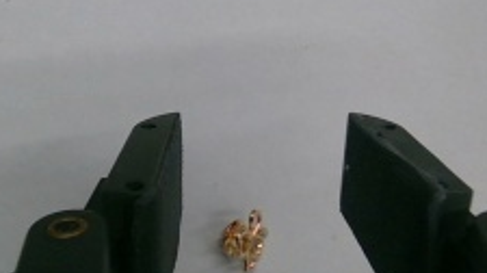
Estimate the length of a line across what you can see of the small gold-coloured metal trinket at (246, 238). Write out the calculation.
Physical size ≈ 1.5 cm
Edges: (232, 258), (260, 220)
Size in the image = √((260 − 232)² + (258 − 220)²) = 47 px
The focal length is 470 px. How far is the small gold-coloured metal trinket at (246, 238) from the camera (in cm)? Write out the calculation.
Depth = focal length × physical size / size in the image = 470 × 1.5 / 47 = 15.0 cm
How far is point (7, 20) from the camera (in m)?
0.151
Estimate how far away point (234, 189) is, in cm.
15.5
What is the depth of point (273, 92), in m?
0.173
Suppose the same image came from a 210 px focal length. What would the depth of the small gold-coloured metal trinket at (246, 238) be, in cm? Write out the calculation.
Depth = focal length × physical size / size in the image = 210 × 1.5 / 47 = 6.7 cm
